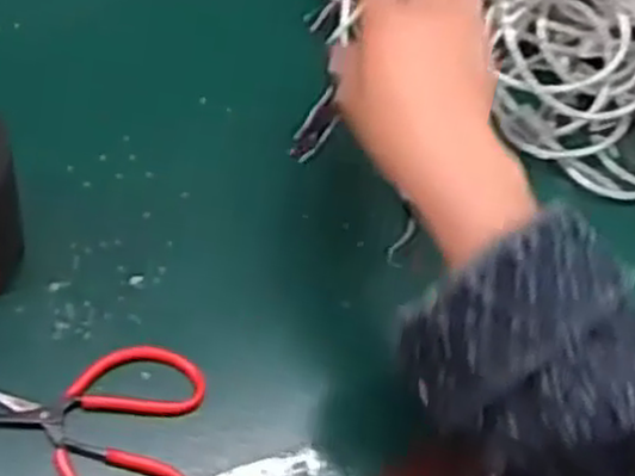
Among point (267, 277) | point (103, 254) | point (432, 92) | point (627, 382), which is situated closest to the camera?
point (627, 382)

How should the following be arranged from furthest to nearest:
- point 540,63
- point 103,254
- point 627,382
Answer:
point 540,63
point 103,254
point 627,382

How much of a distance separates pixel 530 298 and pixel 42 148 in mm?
296

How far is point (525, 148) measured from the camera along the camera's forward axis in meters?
0.590

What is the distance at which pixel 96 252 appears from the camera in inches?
19.65

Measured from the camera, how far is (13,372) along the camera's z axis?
1.469ft

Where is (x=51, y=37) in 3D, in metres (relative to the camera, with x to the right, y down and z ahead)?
(-0.175, -0.134, 0.567)

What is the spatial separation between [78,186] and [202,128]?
0.293 ft

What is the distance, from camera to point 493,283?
0.394 metres

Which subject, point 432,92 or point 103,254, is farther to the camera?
point 103,254

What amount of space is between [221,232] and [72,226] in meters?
0.096

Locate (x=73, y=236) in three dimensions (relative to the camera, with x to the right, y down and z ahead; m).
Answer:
(-0.143, -0.001, 0.501)

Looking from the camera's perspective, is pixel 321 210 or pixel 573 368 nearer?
pixel 573 368

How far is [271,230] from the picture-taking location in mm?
556

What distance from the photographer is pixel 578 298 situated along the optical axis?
15.58 inches

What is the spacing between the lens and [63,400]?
445 millimetres

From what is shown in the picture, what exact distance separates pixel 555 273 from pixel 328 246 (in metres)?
0.180

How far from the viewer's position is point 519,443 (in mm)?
403

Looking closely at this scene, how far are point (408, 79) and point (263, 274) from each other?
6.56 inches

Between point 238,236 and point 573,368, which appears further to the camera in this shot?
point 238,236

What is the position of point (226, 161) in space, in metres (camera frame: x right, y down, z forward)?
(-0.057, -0.047, 0.550)

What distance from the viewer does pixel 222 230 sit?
0.552 metres

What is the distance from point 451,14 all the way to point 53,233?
245 millimetres
